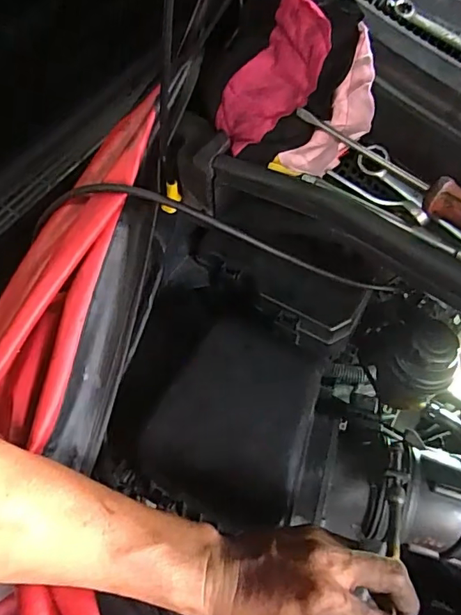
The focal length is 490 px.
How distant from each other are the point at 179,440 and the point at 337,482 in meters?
0.146

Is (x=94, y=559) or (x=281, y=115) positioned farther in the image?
(x=281, y=115)

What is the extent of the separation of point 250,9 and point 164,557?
445 mm

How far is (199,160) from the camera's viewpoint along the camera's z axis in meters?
0.406

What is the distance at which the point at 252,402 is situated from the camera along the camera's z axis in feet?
1.451

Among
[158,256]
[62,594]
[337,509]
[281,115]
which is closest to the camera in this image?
[62,594]

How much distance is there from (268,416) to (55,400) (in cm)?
17.3

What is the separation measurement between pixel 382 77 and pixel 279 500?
13.48 inches

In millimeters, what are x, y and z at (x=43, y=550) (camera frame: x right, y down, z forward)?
(-111, 144, 314)

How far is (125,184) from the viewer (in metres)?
0.434

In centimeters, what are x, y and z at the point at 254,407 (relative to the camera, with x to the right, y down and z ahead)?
(2.2, 8.7, 44.0)

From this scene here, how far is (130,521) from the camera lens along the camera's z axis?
342 millimetres

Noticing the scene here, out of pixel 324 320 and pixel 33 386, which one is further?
pixel 324 320

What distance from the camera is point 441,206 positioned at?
31.1 cm

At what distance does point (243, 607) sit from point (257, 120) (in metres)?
0.355

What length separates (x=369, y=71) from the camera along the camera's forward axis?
33.9 cm

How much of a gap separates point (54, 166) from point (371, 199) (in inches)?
71.05

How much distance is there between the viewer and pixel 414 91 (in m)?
0.333

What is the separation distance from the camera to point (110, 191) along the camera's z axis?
440 millimetres

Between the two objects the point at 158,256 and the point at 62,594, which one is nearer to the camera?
the point at 62,594

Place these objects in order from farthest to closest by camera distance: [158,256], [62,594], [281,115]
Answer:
[158,256], [281,115], [62,594]

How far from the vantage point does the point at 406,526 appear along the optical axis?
0.429 m

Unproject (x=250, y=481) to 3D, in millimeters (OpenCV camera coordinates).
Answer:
(18, 145, 422)
